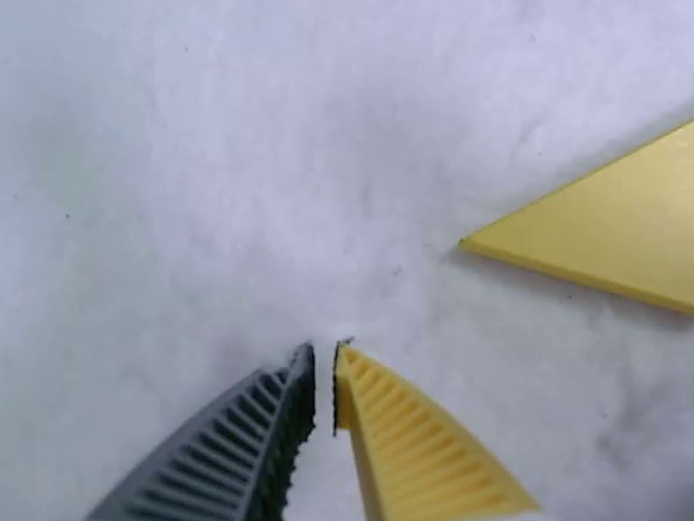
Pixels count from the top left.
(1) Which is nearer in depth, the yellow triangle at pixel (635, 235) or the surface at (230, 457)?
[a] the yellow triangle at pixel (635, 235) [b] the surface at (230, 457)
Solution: [b]
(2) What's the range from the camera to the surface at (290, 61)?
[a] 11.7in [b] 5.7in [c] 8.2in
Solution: [b]
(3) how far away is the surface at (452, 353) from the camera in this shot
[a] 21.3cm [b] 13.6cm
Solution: [b]
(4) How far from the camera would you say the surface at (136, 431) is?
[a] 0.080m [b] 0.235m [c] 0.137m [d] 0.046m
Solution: [c]
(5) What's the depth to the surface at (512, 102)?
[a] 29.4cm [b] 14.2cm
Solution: [b]
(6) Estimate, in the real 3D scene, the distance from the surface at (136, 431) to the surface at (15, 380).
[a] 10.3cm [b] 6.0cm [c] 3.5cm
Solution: [c]
